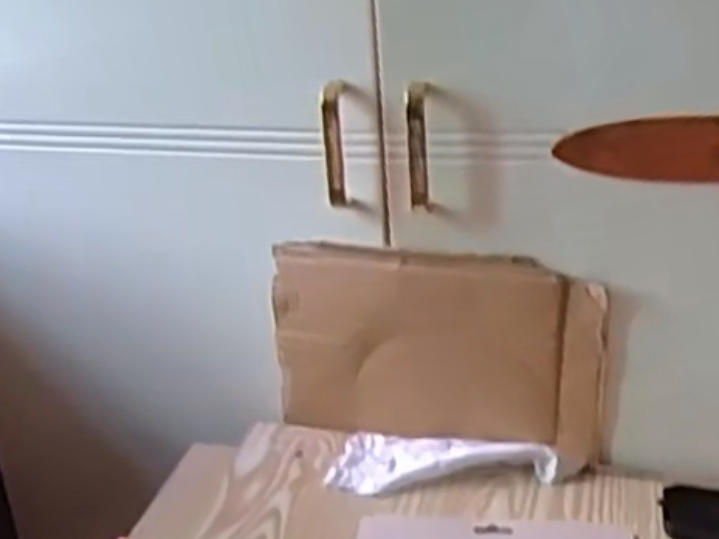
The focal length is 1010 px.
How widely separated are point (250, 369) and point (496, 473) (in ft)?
1.412

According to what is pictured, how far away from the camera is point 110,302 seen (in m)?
1.143

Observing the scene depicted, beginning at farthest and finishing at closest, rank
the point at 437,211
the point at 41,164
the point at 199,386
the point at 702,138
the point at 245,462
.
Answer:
the point at 199,386 → the point at 41,164 → the point at 245,462 → the point at 437,211 → the point at 702,138

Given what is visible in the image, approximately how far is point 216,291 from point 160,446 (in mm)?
192

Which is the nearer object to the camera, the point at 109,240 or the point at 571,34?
the point at 571,34

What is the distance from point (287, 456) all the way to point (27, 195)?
0.422 meters

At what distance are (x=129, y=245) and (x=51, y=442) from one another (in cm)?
23.8

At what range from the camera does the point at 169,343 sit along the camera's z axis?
1176 millimetres

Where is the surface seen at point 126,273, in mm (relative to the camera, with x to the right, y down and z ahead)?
(-266, 4, 1149)

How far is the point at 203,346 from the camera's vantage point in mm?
1191

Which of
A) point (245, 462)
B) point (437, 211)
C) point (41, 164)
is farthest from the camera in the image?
point (41, 164)

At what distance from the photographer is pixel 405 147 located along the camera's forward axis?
2.631 feet

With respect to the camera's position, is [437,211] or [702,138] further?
[437,211]

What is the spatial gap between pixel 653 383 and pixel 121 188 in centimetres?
61.7

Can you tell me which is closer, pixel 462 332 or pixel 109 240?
pixel 462 332

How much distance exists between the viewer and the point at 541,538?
720 mm

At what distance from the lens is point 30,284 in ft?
3.589

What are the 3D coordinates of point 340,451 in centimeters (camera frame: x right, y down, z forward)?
(-1.7, 16.1, 89.6)

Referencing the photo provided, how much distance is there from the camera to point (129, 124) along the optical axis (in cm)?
113.0

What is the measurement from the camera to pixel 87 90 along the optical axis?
1.119m

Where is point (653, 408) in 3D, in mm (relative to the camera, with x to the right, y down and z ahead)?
(242, 114, 840)

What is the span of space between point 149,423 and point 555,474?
524mm

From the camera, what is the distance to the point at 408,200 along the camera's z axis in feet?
2.696
